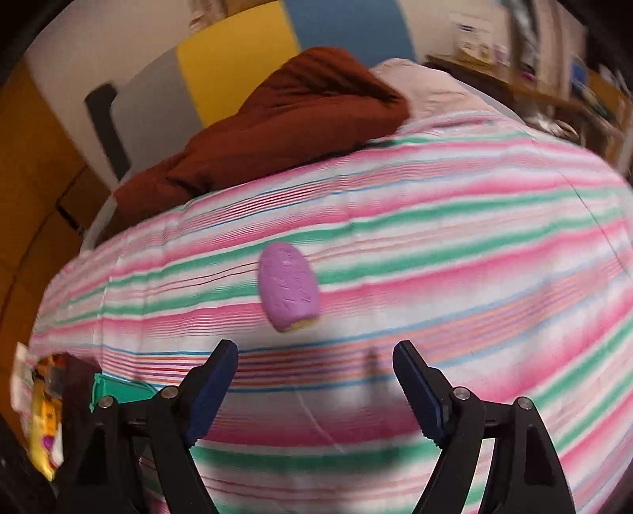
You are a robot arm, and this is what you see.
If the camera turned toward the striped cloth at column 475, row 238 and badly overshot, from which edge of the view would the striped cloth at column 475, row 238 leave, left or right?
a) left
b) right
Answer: a
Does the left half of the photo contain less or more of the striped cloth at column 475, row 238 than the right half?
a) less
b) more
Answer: a
